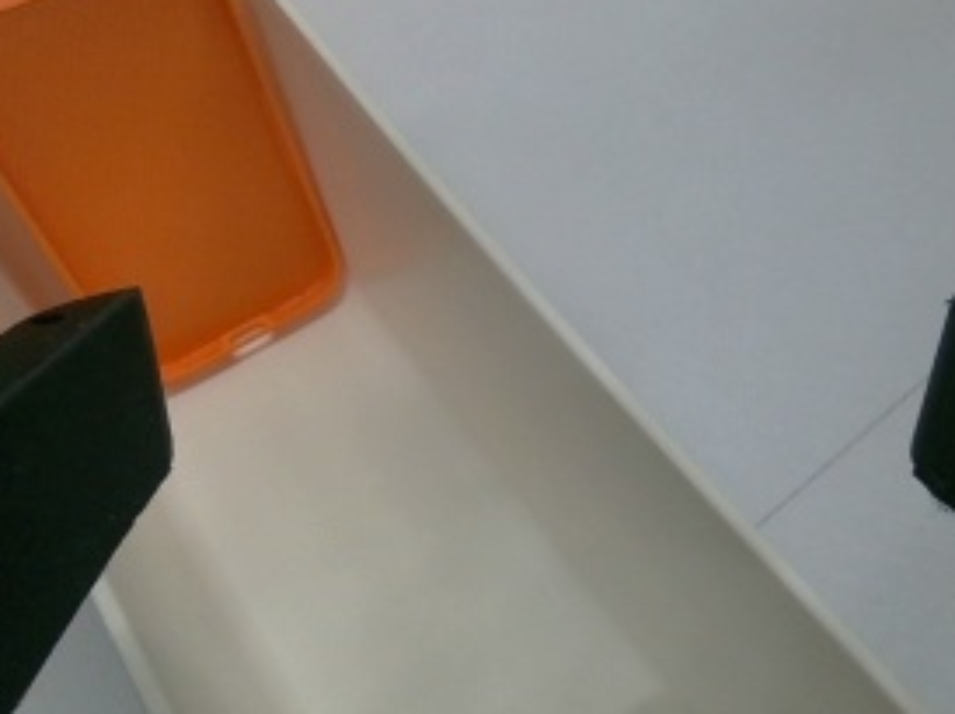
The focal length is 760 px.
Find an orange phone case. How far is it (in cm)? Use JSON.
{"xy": [88, 60], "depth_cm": 18.6}
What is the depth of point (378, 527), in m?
0.220
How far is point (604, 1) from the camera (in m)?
0.336
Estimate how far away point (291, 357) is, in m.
0.243
